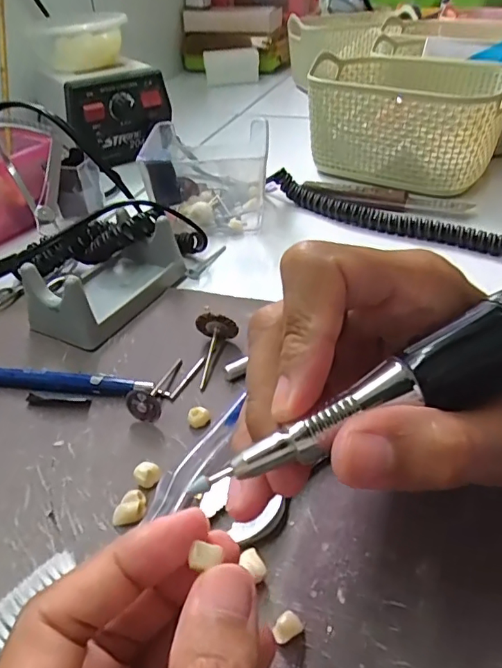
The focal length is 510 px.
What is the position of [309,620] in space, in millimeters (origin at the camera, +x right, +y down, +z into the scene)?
(20, 98, 173)

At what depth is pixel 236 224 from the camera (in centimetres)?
39.8

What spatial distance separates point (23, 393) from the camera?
265mm

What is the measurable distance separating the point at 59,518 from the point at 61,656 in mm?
99

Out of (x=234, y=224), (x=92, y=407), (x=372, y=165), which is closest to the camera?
(x=92, y=407)

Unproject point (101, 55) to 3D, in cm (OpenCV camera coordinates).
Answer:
(-14.9, -27.7, 50.5)

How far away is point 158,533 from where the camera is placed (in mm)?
130

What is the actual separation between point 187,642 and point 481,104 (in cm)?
39.8

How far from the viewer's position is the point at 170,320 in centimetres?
31.5

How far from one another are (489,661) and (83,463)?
173mm

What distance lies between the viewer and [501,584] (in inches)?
7.08

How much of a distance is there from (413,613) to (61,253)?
11.47 inches

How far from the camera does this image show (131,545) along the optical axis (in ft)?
0.419

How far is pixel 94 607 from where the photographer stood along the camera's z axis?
0.122m

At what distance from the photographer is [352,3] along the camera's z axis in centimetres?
118.9

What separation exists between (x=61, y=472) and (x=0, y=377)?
75 millimetres

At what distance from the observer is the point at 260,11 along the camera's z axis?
79.7 centimetres

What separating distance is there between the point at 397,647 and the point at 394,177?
36.9 centimetres

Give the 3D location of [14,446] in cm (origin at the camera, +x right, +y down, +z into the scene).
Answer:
(-11.1, 5.3, 23.9)

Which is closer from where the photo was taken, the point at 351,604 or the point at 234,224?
the point at 351,604

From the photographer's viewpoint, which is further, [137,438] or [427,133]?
[427,133]

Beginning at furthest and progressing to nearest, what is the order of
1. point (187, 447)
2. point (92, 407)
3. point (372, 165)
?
point (372, 165), point (92, 407), point (187, 447)

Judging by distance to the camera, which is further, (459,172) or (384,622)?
(459,172)
